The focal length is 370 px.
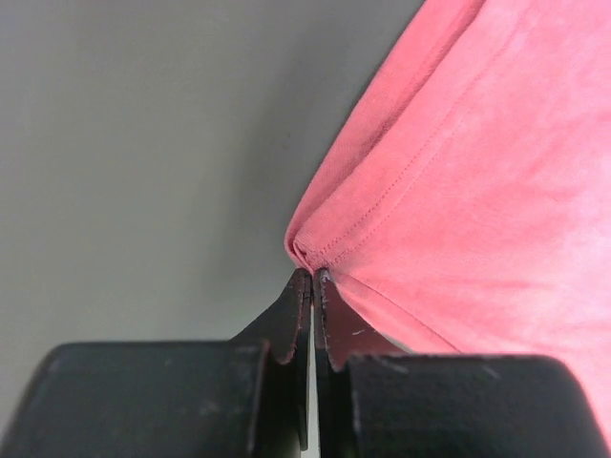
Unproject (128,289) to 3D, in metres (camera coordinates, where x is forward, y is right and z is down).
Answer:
(0.162, -0.080, 0.026)

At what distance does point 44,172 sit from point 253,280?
0.313 ft

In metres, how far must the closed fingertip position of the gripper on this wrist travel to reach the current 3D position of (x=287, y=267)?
0.016

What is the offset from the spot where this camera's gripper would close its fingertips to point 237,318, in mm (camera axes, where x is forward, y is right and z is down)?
(17, -34, 20)

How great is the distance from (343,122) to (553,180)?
0.294 ft

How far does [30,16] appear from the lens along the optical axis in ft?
0.448

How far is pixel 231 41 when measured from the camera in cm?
14.0

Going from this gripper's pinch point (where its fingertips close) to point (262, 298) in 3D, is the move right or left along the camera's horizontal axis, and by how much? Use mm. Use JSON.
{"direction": "left", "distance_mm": 22}

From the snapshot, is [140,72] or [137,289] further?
[137,289]

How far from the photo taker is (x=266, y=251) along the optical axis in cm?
16.0

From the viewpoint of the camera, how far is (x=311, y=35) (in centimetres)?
14.1

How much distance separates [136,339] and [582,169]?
20.5 cm

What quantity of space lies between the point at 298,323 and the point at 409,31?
0.116m

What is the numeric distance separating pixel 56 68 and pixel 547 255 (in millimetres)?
212

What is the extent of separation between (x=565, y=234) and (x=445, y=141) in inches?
2.61

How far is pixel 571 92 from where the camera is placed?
0.477 feet

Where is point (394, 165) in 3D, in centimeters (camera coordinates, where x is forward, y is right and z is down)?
(15.0, 3.4, -2.6)

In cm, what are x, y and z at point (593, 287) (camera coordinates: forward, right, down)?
(16.6, 12.7, 2.6)

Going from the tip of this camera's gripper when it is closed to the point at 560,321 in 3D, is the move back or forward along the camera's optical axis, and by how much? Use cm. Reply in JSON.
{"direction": "forward", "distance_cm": 2.0}

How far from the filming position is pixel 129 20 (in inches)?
5.42

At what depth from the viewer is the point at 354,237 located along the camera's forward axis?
0.155 m

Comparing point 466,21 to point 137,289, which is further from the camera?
point 137,289

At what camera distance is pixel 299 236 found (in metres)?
0.156

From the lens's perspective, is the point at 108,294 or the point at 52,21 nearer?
the point at 52,21

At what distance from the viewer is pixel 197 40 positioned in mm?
140
